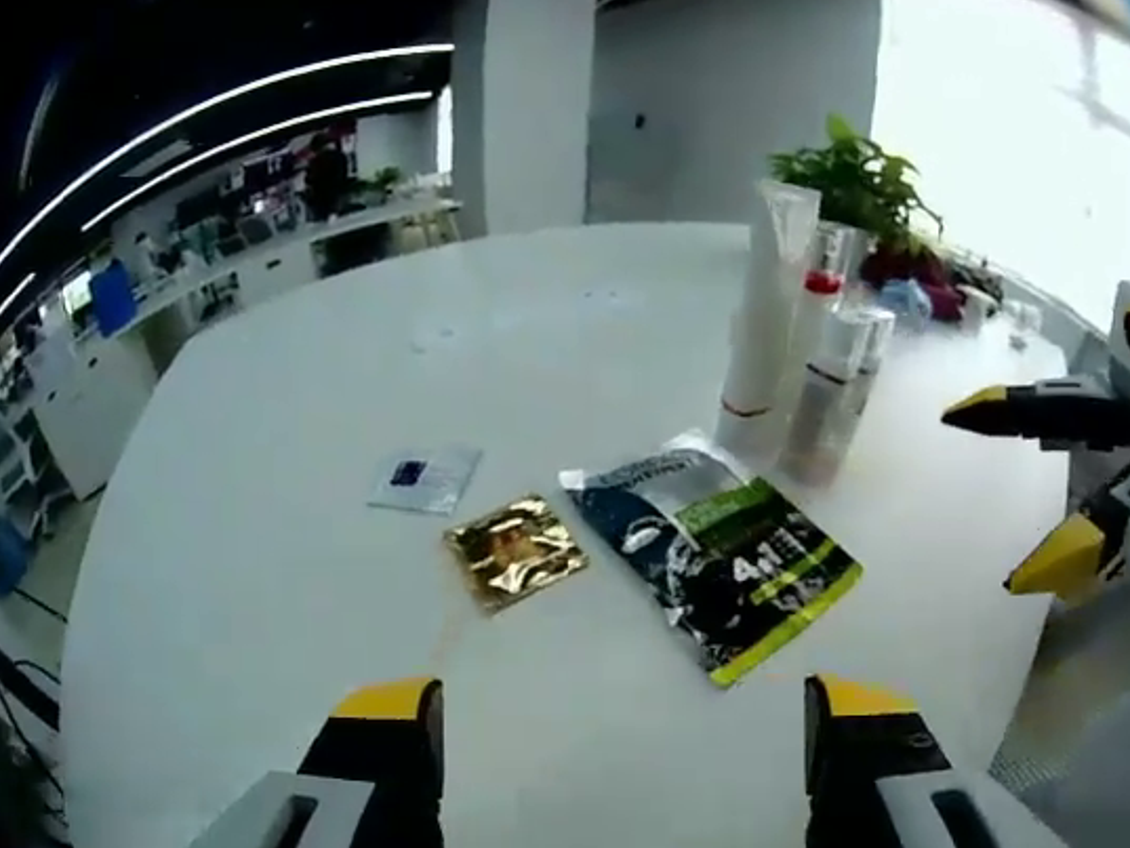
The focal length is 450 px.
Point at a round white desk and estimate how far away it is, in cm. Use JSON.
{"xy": [274, 586], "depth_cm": 20.6}
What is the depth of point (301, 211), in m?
2.56
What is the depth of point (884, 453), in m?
0.33
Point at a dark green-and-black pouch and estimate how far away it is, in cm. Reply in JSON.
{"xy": [720, 558], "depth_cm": 23.5}
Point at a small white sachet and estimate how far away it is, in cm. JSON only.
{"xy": [424, 480], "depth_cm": 27.7}
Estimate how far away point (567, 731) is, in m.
0.17
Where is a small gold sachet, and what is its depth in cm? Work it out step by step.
Pixel: (512, 552)
Edges: (467, 573), (565, 526)
Size in the image = sqrt((565 - 467)**2 + (573 - 526)**2) = 109 px
Actual size ~ 6.2 cm
Depth = focal length * actual size / size in the image = 450 * 6.2 / 109 = 25.6 cm
